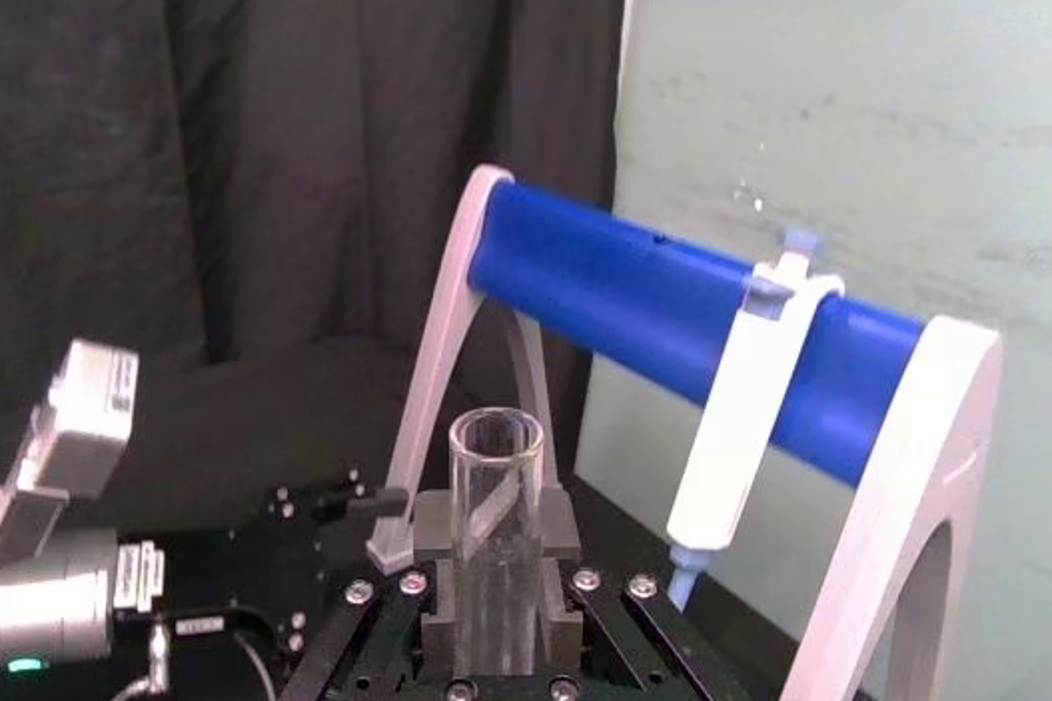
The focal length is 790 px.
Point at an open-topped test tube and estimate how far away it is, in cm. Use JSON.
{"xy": [496, 536], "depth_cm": 13.6}
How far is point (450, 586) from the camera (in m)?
0.14
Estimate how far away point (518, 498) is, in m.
0.14
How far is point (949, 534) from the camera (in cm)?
32.1
